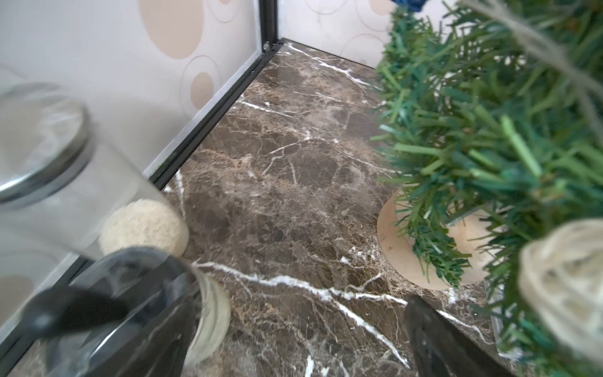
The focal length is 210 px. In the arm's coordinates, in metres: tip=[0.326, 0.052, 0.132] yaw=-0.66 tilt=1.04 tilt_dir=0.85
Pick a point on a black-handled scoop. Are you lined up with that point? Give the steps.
Black-handled scoop: at (66, 309)
Where the gripper would land if lowered vertically: (286, 320)
Error right in the picture ≈ -0.082 m
Error up in the picture ≈ -0.003 m
Picture right, in the arm's axes = (cos(yaw), sin(yaw)) = (cos(-0.66), sin(-0.66)) = (0.790, -0.613)
Picture up, in the arm's axes = (-sin(yaw), cos(yaw)) = (0.613, 0.790)
Move = error right * picture right + error up * picture up = -0.082 * (0.790, -0.613) + (-0.003) * (0.613, 0.790) = (-0.067, 0.048) m
Goal = tip + move = (0.326, 0.052) + (-0.067, 0.048) = (0.259, 0.100) m
Distance to move = sqrt((-0.067)^2 + 0.048^2) = 0.082 m
Lined up (within 0.02 m)? 0.082 >= 0.02, so no
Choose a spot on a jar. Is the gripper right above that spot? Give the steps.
Jar: at (67, 179)
Where the gripper would land if lowered vertically: (286, 320)
Error right in the picture ≈ -0.114 m
Error up in the picture ≈ 0.049 m
Picture right, in the arm's axes = (cos(yaw), sin(yaw)) = (cos(-0.66), sin(-0.66)) = (0.790, -0.613)
Picture up, in the arm's axes = (-sin(yaw), cos(yaw)) = (0.613, 0.790)
Move = error right * picture right + error up * picture up = -0.114 * (0.790, -0.613) + 0.049 * (0.613, 0.790) = (-0.060, 0.109) m
Goal = tip + move = (0.326, 0.052) + (-0.060, 0.109) = (0.266, 0.161) m
Distance to move = sqrt((-0.060)^2 + 0.109^2) = 0.124 m
Lined up (within 0.02 m)? 0.124 >= 0.02, so no
